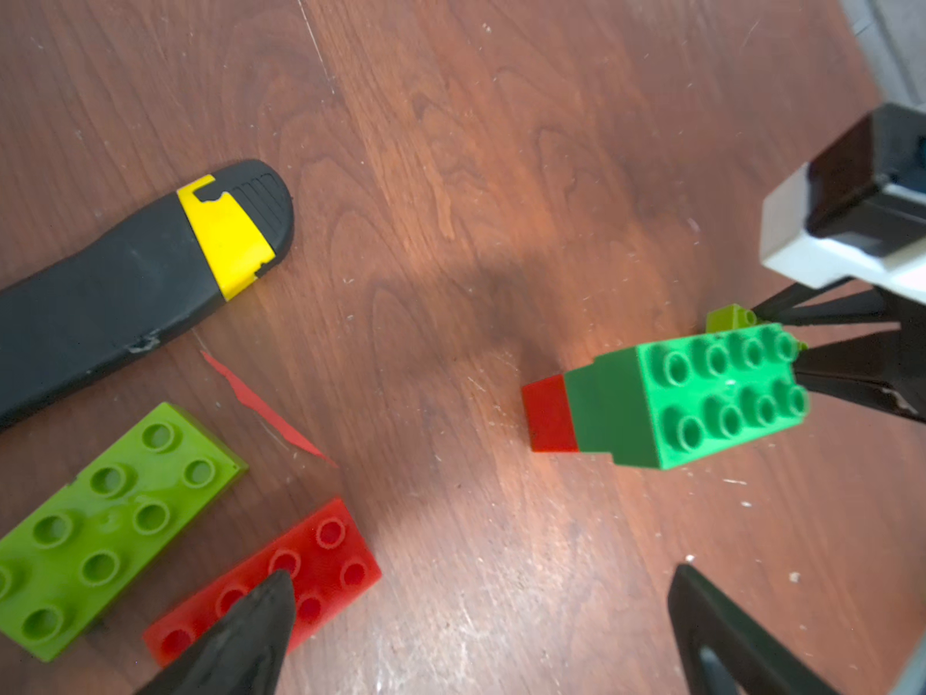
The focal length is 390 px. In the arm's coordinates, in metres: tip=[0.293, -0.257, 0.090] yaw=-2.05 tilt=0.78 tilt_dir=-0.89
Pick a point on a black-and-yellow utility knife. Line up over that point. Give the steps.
Black-and-yellow utility knife: at (89, 313)
Spot straight below the gripper: (419, 527)
Error right in the image ≈ -0.113 m
Error up in the image ≈ 0.071 m
Image right, in the arm's axes = (cos(yaw), sin(yaw)) = (cos(-2.05), sin(-2.05)) = (-0.461, -0.887)
Image up, in the arm's axes = (-sin(yaw), cos(yaw)) = (0.887, -0.461)
Move = error right · image right + error up · image up = -0.113 · (-0.461, -0.887) + 0.071 · (0.887, -0.461) = (0.115, 0.068) m
Goal = tip + move = (0.293, -0.257) + (0.115, 0.068) = (0.408, -0.189) m
Length of the move = √(0.115² + 0.068²) = 0.134 m
Lined up before moving (within 0.02 m)? 0.134 ≥ 0.02, so no
